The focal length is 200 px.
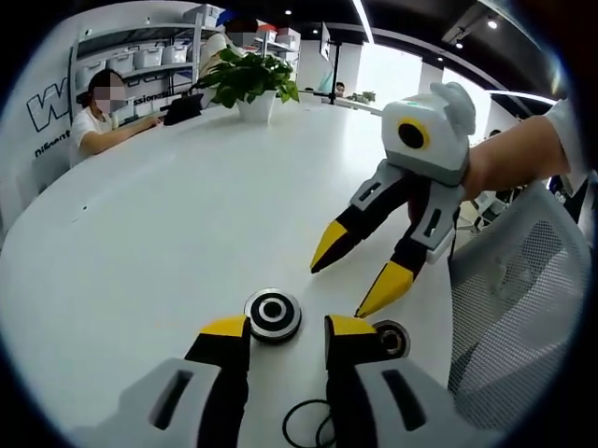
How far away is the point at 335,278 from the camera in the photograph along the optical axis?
0.600ft

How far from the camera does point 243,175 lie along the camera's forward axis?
0.321 metres

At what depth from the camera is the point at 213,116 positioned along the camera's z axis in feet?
2.552

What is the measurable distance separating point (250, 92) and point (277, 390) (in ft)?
2.461

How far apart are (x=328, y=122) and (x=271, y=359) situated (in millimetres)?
855

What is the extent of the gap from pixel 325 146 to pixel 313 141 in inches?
1.67

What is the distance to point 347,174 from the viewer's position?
36.3cm

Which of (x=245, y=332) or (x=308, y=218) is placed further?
(x=308, y=218)

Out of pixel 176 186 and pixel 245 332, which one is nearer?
pixel 245 332

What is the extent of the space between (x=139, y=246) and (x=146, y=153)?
40.6 cm

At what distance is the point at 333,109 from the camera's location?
47.41 inches

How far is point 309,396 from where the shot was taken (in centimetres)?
10.1

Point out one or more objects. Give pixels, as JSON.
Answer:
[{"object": "rings", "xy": [314, 426]}]

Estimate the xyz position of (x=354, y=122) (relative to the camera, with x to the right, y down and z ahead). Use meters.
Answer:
(0.291, -0.522, 0.858)

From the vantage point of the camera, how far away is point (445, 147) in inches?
3.85

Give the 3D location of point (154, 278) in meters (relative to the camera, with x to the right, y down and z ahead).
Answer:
(-0.141, 0.051, 0.155)

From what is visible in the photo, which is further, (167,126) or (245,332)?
(167,126)

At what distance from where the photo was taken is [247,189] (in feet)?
0.938
